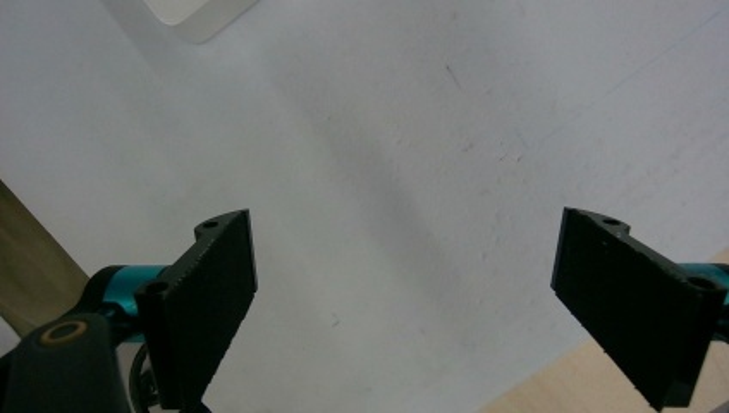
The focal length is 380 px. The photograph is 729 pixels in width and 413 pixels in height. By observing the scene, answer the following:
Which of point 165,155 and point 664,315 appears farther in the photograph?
point 165,155

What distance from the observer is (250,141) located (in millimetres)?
206

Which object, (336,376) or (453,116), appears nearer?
(453,116)

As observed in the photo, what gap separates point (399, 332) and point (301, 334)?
5.9 cm

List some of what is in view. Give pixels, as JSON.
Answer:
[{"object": "power strip", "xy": [195, 16]}]

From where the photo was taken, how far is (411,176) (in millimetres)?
211

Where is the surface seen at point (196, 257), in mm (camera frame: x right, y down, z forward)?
(-33, 10, 74)

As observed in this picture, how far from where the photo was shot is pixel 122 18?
0.195 m

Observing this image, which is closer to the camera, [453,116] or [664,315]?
[664,315]

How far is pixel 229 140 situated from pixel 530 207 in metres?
0.174

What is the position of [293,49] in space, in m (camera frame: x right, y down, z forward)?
(-0.038, -0.084, 0.199)

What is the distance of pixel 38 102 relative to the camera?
0.201 m

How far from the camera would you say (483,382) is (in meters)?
0.232

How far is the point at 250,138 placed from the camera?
20.6 centimetres

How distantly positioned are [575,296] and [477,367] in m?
0.158

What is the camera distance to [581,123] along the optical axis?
20.8cm

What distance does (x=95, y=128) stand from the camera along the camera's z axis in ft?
0.667

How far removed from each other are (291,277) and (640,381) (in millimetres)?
176
